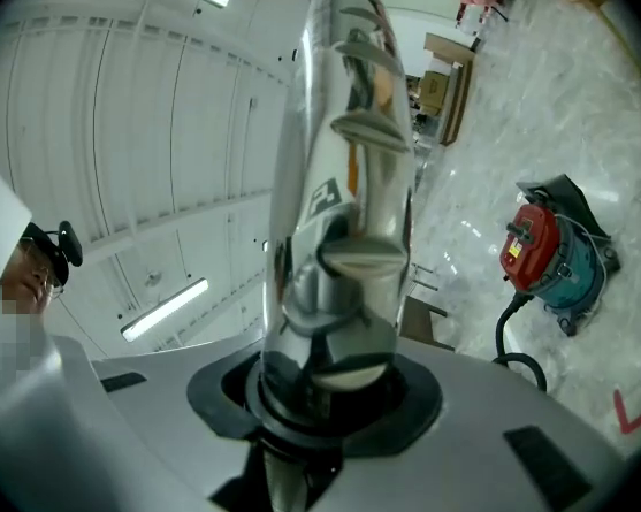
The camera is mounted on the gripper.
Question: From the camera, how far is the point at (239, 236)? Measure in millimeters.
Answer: Depth: 2657 mm.

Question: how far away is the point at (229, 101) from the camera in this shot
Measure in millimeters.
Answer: Its depth is about 1412 mm.

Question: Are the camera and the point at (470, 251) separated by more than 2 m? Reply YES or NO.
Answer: NO.

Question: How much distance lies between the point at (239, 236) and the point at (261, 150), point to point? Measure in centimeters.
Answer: Roughly 139.1 cm in a straight line.

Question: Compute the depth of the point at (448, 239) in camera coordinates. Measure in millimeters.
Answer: 1891 mm.

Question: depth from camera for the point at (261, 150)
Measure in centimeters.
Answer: The point at (261, 150) sits about 225.4 cm away.

